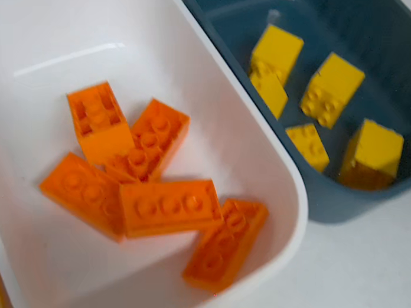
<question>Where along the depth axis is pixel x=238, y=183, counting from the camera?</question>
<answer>0.288 m</answer>
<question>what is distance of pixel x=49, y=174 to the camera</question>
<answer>0.266 m</answer>
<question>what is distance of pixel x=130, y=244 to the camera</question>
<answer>0.264 m</answer>
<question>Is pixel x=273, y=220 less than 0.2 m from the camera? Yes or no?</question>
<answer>No</answer>
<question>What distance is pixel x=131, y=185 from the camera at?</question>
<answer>0.254 m</answer>
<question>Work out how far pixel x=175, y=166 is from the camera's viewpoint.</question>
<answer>0.299 m</answer>
